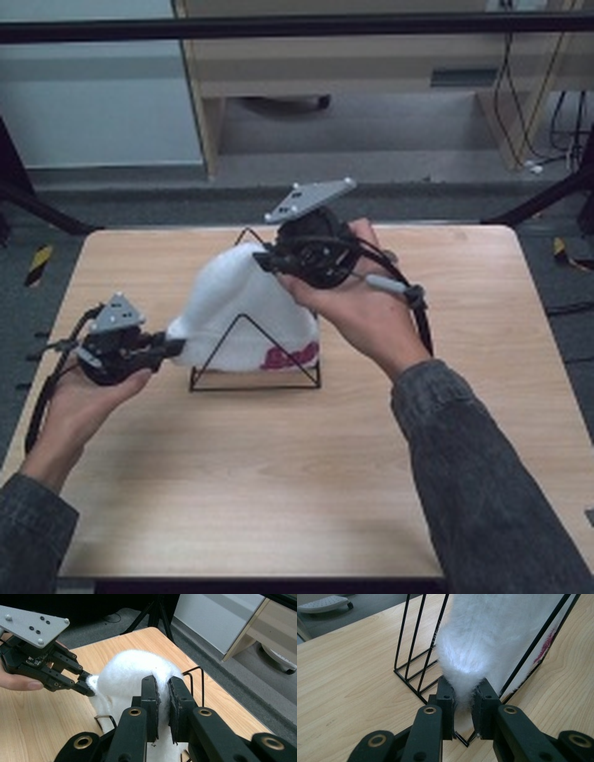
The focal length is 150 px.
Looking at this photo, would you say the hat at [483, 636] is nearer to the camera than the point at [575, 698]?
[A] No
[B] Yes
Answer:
[B]
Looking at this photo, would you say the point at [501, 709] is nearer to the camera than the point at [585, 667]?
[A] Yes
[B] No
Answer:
[A]
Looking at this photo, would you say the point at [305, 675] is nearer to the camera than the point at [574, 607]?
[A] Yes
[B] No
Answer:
[A]
